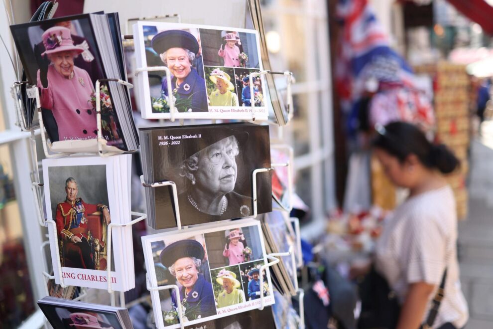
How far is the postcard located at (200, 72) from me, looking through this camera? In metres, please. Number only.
0.804
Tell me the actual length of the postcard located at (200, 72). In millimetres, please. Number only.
150
